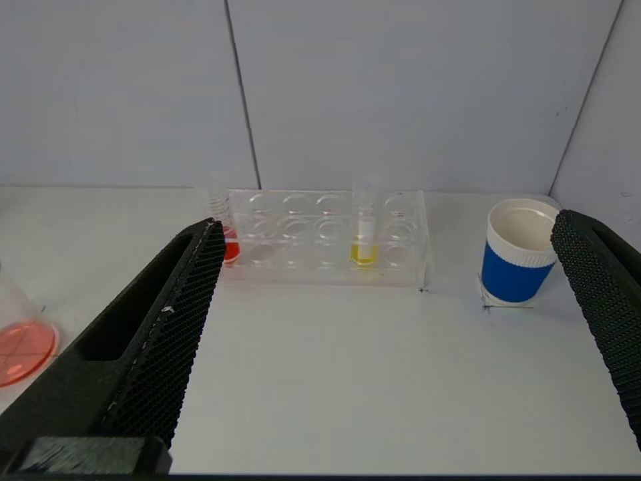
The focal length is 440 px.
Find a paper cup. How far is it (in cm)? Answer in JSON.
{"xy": [519, 258], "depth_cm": 39.5}
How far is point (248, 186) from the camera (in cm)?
60.4
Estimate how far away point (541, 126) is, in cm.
53.2
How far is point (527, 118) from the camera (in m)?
0.525
